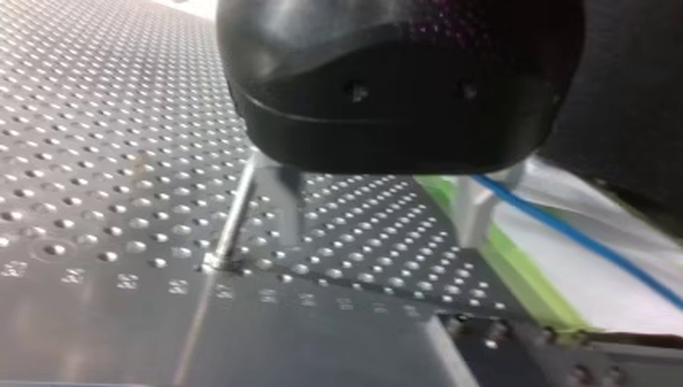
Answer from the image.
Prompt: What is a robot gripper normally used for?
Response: Grasping and moving objects.

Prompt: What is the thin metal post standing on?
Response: The post is standing on the metal table with rows of holes.

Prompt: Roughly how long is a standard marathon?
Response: About 42 kilometres.

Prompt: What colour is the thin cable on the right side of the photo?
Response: The cable is blue.

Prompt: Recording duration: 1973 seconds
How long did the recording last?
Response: The recording lasted 1973 seconds.

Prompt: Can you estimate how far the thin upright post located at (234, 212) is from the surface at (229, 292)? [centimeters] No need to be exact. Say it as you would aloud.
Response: four centimetres

